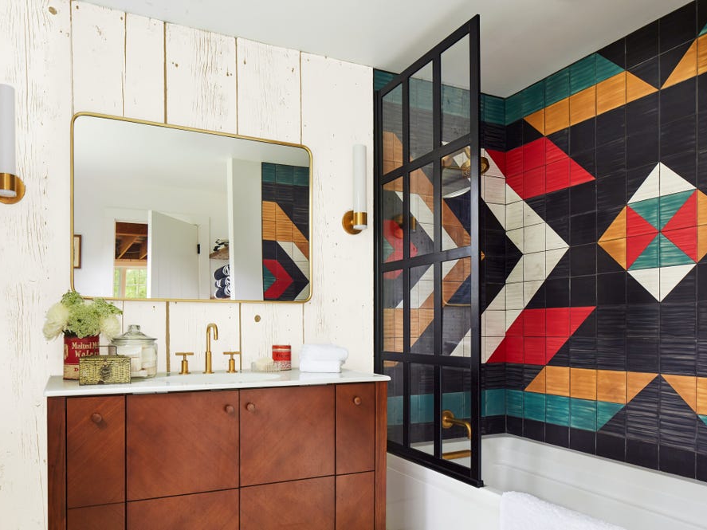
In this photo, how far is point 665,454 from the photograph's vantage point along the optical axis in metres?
2.31

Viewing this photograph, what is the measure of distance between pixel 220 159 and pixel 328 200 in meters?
0.54

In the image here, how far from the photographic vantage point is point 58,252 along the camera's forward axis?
83.6 inches

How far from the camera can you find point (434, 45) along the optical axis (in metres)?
2.62

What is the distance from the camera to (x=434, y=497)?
2299mm

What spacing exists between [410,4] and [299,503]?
76.5 inches

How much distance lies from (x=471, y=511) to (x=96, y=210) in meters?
1.83

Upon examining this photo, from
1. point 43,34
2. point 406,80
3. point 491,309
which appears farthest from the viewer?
point 491,309

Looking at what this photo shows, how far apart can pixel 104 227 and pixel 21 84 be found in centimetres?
60

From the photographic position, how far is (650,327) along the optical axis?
2.39 meters

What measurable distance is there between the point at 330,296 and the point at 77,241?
3.57 ft

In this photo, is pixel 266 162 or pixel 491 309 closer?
pixel 266 162

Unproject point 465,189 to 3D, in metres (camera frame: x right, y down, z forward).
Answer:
(0.44, -0.30, 2.19)

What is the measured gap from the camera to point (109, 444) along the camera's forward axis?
1.67m

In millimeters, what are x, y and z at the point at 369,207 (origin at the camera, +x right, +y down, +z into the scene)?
(78, -282, 2757)

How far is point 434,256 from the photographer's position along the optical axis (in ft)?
7.75

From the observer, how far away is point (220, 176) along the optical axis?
2416mm

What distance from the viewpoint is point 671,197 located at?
2341mm

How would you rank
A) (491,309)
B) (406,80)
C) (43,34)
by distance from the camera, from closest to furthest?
(43,34)
(406,80)
(491,309)

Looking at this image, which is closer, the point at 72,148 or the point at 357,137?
the point at 72,148

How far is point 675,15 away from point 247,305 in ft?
7.18

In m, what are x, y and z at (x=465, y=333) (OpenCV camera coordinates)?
(0.44, 0.27, 2.19)
